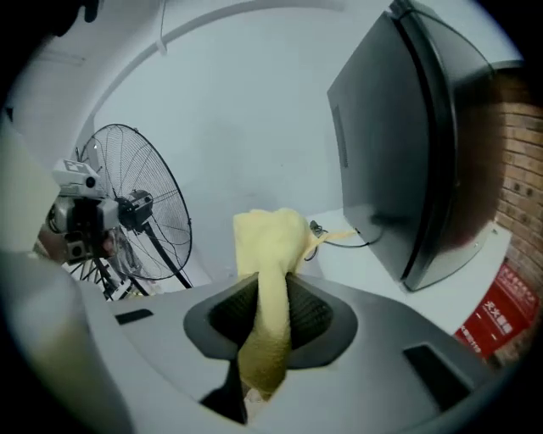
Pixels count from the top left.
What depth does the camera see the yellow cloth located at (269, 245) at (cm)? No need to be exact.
roughly 12 centimeters

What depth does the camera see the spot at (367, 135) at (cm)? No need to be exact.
roughly 22 centimeters

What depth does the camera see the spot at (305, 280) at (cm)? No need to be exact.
roughly 9 centimeters

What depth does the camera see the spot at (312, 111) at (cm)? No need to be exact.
roughly 53 centimeters

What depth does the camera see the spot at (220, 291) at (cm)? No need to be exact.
roughly 7 centimeters

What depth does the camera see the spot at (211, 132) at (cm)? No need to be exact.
roughly 57 centimeters

